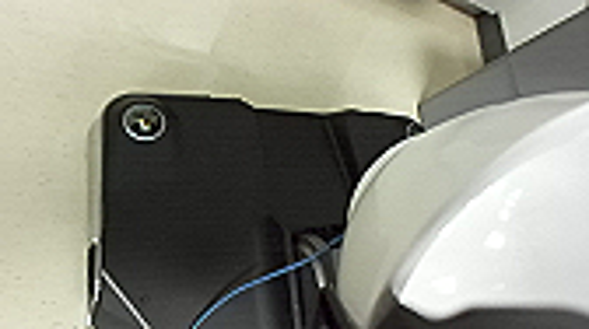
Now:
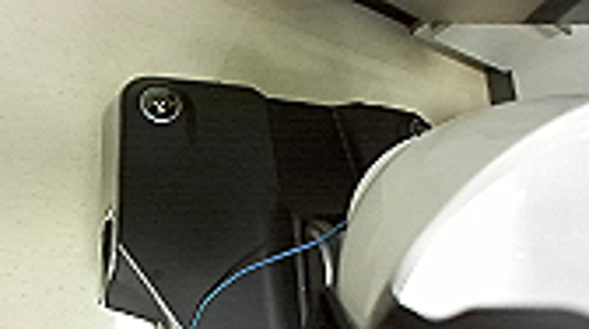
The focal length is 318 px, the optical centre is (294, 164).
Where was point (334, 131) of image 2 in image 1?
[327, 140]
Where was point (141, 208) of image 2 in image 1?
[126, 230]
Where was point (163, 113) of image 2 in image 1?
[147, 131]
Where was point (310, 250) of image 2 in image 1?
[303, 267]
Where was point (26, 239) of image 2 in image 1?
[13, 262]
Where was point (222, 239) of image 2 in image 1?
[211, 259]
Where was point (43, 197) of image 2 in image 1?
[30, 218]
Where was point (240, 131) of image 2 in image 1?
[228, 145]
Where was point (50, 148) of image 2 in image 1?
[36, 167]
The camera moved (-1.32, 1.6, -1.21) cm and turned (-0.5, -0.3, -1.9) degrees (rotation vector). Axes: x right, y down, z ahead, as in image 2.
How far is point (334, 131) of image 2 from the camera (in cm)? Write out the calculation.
Match in image 1: (327, 140)
Lens distortion: small
Corrected for the turn = (327, 140) rotated by (0.5, 0.3, 1.9) degrees = (330, 138)
Parallax in y = 138 − 131 = 7 px, too small to triangulate
Estimated depth ≈ 66.3 cm
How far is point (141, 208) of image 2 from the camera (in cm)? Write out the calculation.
Match in image 1: (126, 230)
Lens distortion: small
Corrected for the turn = (126, 230) rotated by (0.5, 0.3, 1.9) degrees = (126, 221)
Parallax in x = 126 − 141 = -15 px
Pixels from centre = 126 − 294 = -168 px
Depth = (focal length × move right − pixels from centre × move ahead) / parallax = (318 × (-1.32) − (-168) × (-1.21)) / (-15) = (-419.76 − 203.28) / (-15) = -623.04 / (-15) = 41.5 cm
